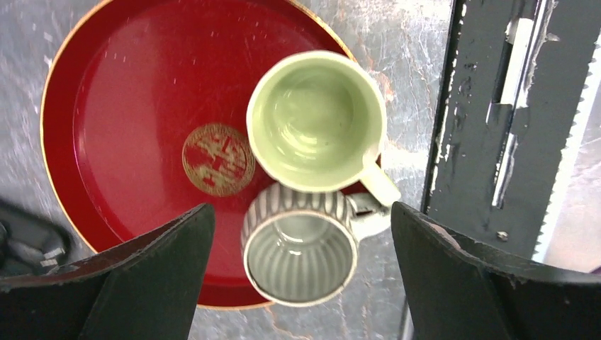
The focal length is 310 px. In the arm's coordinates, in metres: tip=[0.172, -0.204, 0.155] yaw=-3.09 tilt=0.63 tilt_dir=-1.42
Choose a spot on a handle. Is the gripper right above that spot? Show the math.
Handle: pixel (376, 180)
Going straight down, the gripper lands at: (310, 166)
Offset right in the image ≈ 0.046 m
Offset up in the image ≈ -0.003 m
Image right, in the arm's axes = (cos(yaw), sin(yaw)) = (cos(-3.09), sin(-3.09)) = (-0.999, -0.052)
Image up, in the arm's axes = (-sin(yaw), cos(yaw)) = (0.052, -0.999)
Move = offset right × image right + offset up × image up = 0.046 × (-0.999, -0.052) + (-0.003) × (0.052, -0.999) = (-0.046, 0.001) m
New position = tip + move = (0.172, -0.204) + (-0.046, 0.001) = (0.126, -0.203) m
Distance to move = √((-0.046)² + 0.001²) = 0.046 m
Lined up (within 0.02 m)? 0.046 ≥ 0.02, so no
